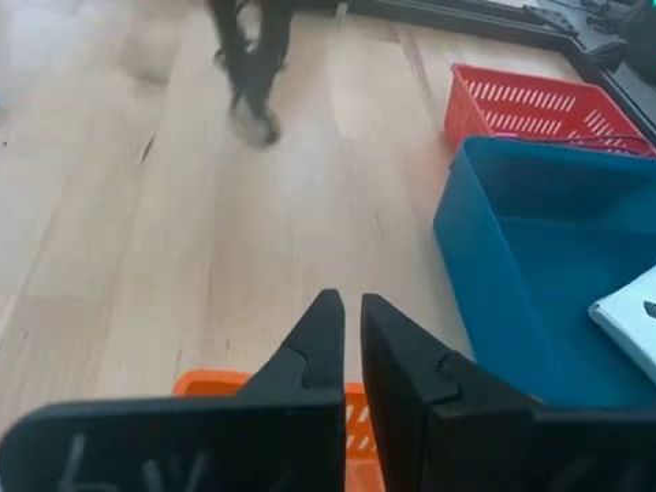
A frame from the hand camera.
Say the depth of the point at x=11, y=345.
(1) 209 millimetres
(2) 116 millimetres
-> 1
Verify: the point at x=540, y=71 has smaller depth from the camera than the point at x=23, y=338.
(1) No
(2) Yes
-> 1
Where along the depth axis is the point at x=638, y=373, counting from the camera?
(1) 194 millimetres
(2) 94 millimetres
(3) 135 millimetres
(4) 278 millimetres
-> 4
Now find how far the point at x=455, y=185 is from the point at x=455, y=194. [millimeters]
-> 6 millimetres.
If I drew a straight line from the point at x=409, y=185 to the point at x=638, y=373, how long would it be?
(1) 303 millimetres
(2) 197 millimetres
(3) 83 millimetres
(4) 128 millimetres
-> 2
